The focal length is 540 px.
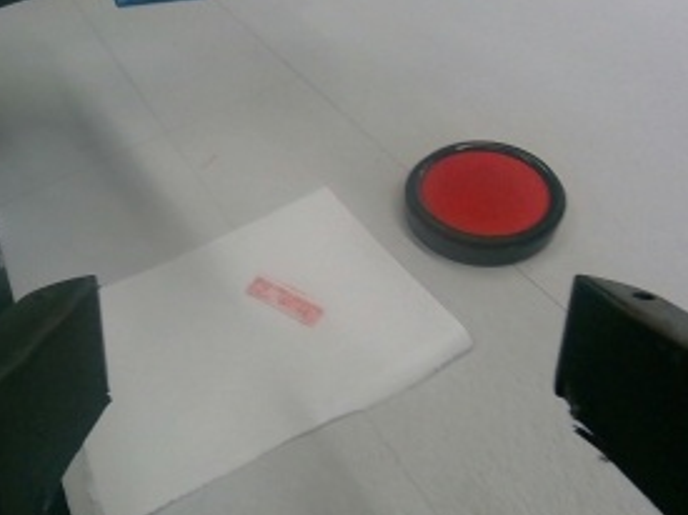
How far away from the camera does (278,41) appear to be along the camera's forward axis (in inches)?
14.61

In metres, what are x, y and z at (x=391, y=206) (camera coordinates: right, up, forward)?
(0.022, 0.025, 0.268)

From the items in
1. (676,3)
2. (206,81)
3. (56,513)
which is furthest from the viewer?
(676,3)

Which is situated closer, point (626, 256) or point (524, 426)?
point (524, 426)

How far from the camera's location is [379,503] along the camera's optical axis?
7.12 inches

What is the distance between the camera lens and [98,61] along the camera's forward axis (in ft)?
1.20

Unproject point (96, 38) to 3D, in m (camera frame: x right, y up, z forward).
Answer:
(-0.183, 0.162, 0.386)

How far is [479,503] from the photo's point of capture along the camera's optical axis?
181 millimetres

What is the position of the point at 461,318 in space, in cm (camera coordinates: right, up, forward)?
(4.7, -2.5, 22.6)

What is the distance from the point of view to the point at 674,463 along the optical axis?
76mm

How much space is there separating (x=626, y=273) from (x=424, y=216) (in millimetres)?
85

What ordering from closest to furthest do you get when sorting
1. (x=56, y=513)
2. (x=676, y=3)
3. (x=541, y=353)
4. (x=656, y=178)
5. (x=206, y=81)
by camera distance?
(x=56, y=513) → (x=541, y=353) → (x=656, y=178) → (x=206, y=81) → (x=676, y=3)

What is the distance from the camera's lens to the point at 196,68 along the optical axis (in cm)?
35.5

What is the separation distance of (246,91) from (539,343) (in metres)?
0.23

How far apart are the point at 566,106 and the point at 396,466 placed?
0.22 meters

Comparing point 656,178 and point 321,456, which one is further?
point 656,178

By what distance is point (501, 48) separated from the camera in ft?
1.15

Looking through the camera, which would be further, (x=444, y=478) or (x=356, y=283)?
(x=356, y=283)

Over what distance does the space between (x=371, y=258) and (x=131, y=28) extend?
28.2 cm

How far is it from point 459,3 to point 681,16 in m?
0.13

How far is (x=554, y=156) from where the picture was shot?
284 millimetres

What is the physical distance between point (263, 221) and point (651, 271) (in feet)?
0.55

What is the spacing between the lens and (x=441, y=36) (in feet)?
1.19
